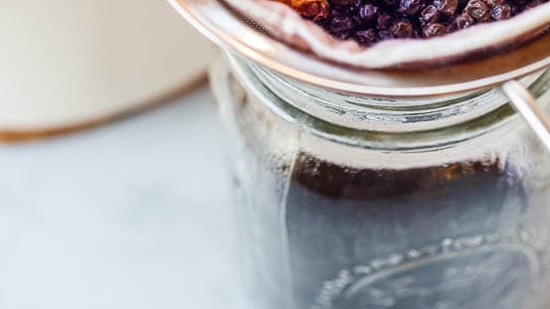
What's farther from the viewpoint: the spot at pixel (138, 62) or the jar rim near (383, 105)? The spot at pixel (138, 62)
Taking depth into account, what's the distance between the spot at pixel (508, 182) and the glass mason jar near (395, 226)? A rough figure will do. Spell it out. Thirty-four millimetres
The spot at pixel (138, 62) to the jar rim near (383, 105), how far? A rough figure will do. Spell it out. One hundred fifty-five millimetres
